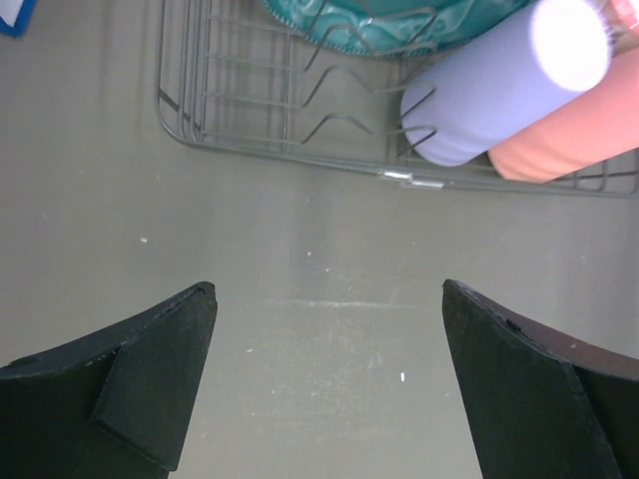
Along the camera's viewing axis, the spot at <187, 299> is 5 inches out.
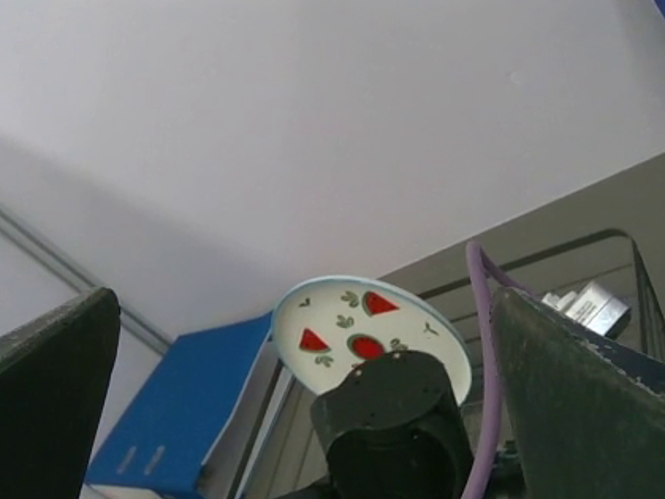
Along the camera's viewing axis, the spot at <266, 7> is 27 inches out.
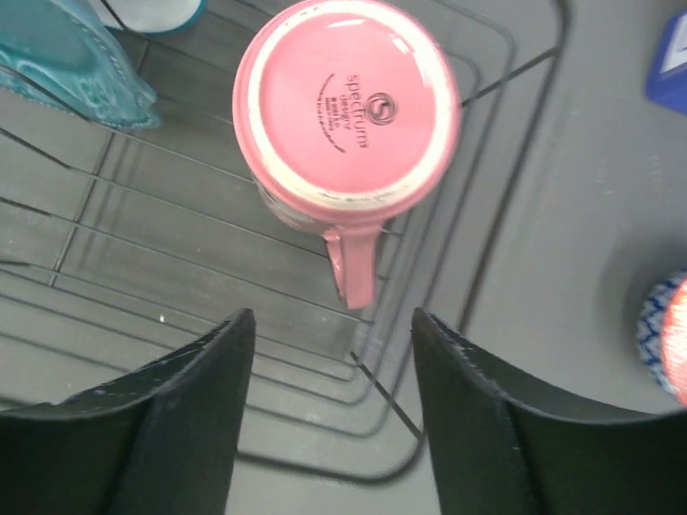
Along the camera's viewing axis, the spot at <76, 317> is 11 inches out.
